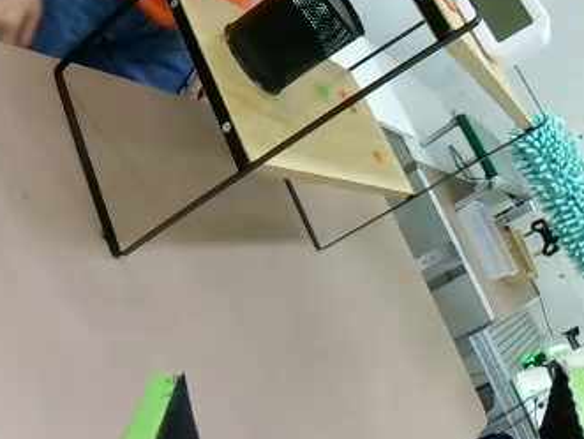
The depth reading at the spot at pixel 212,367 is 588 millimeters.
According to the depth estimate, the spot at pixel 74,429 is 424 millimeters from the camera.
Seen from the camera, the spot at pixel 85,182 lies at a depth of 563 millimeters.
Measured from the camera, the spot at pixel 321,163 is 603 millimeters away.
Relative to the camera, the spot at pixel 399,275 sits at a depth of 1122 millimeters.
